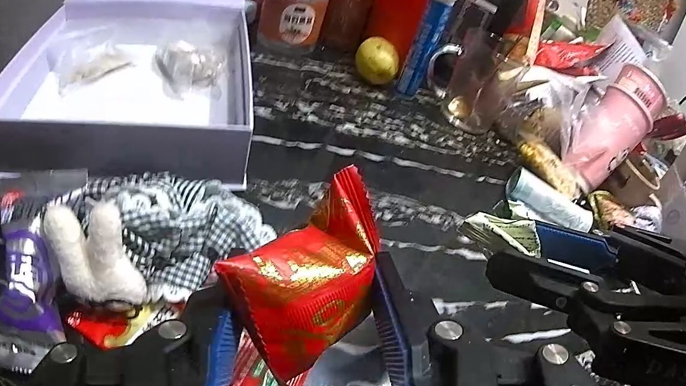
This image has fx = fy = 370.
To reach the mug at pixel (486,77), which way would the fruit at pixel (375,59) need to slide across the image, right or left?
Right.
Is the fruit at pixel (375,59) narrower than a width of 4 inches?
Yes.
